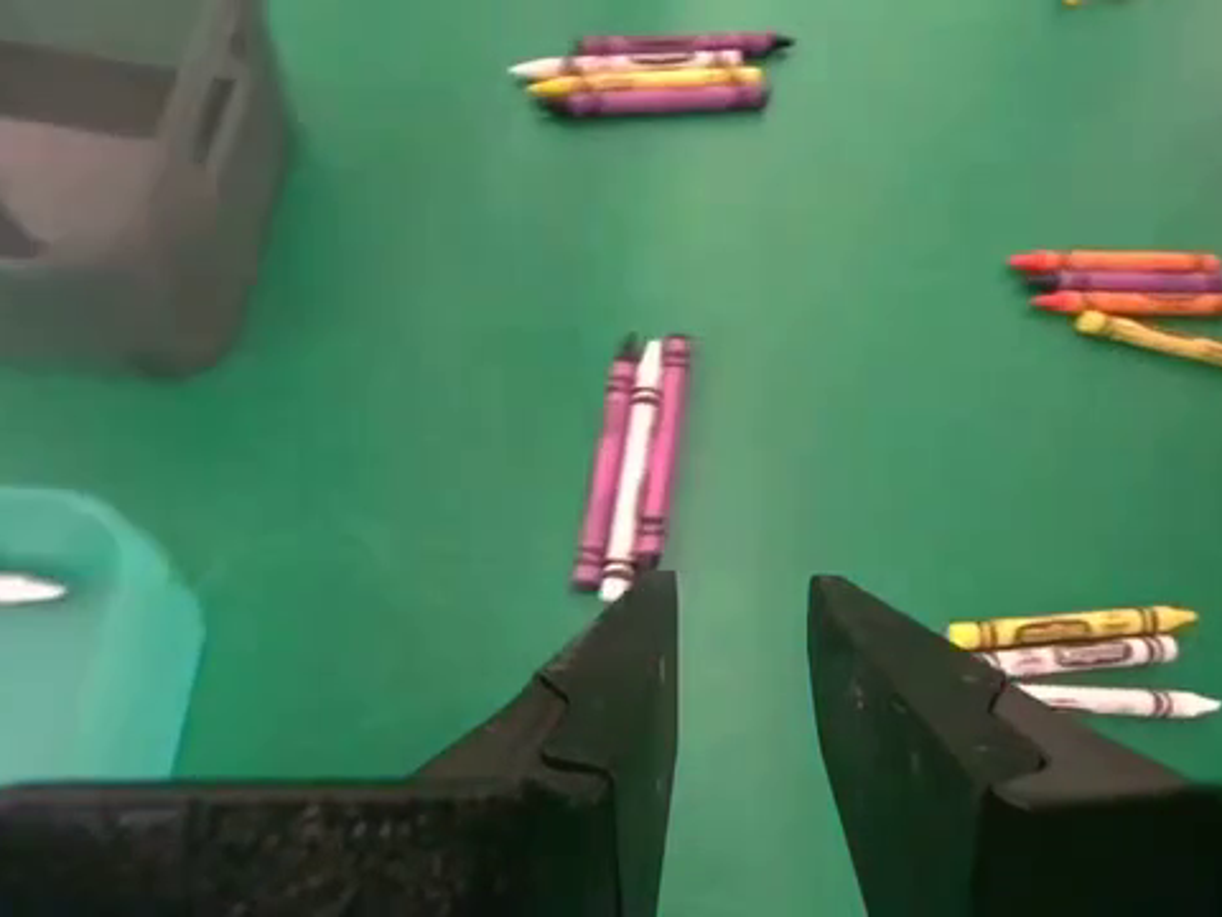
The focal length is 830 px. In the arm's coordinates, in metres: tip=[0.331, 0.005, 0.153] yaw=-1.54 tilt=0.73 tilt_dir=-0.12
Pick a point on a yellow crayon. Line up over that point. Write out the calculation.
Yellow crayon: pixel (1154, 620)
Where the gripper would land: (640, 711)
Gap right in the picture ≈ 0.178 m
Gap up in the picture ≈ 0.031 m
Picture right, in the arm's axes = (cos(yaw), sin(yaw)) = (cos(-1.54), sin(-1.54)) = (0.031, -1.000)
Picture up, in the arm's axes = (-sin(yaw), cos(yaw)) = (1.000, 0.031)
Move = gap right × picture right + gap up × picture up = 0.178 × (0.031, -1.000) + 0.031 × (1.000, 0.031) = (0.037, -0.177) m
Goal = tip + move = (0.331, 0.005) + (0.037, -0.177) = (0.368, -0.172) m
Distance to move = √(0.037² + (-0.177)²) = 0.181 m
Lined up before the move (within 0.02 m)? 0.181 ≥ 0.02, so no
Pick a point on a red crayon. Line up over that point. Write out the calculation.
Red crayon: pixel (622, 370)
Where the gripper would land: (640, 711)
Gap right in the picture ≈ -0.009 m
Gap up in the picture ≈ 0.112 m
Picture right, in the arm's axes = (cos(yaw), sin(yaw)) = (cos(-1.54), sin(-1.54)) = (0.031, -1.000)
Picture up, in the arm's axes = (-sin(yaw), cos(yaw)) = (1.000, 0.031)
Move = gap right × picture right + gap up × picture up = -0.009 × (0.031, -1.000) + 0.112 × (1.000, 0.031) = (0.112, 0.012) m
Goal = tip + move = (0.331, 0.005) + (0.112, 0.012) = (0.443, 0.017) m
Distance to move = √(0.112² + 0.012²) = 0.113 m
Lined up before the move (within 0.02 m)? 0.113 ≥ 0.02, so no
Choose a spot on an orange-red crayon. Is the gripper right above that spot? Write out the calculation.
Orange-red crayon: pixel (1034, 263)
Where the gripper would land: (640, 711)
Gap right in the picture ≈ 0.154 m
Gap up in the picture ≈ 0.169 m
Picture right, in the arm's axes = (cos(yaw), sin(yaw)) = (cos(-1.54), sin(-1.54)) = (0.031, -1.000)
Picture up, in the arm's axes = (-sin(yaw), cos(yaw)) = (1.000, 0.031)
Move = gap right × picture right + gap up × picture up = 0.154 × (0.031, -1.000) + 0.169 × (1.000, 0.031) = (0.174, -0.149) m
Goal = tip + move = (0.331, 0.005) + (0.174, -0.149) = (0.505, -0.144) m
Distance to move = √(0.174² + (-0.149)²) = 0.229 m
Lined up (within 0.02 m)? 0.229 ≥ 0.02, so no
